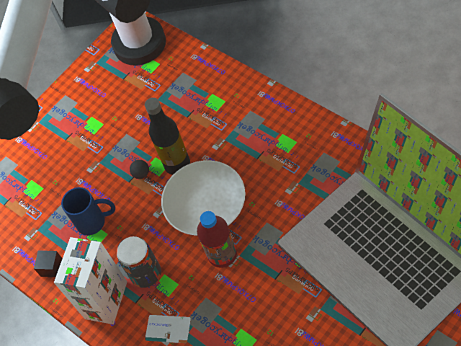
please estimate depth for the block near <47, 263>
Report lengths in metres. 1.79 m
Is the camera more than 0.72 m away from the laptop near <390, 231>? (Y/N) Y
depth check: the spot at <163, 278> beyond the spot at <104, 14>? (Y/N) N
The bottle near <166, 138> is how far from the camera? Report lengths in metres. 1.78 m
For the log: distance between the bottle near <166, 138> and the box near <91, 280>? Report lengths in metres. 0.34 m
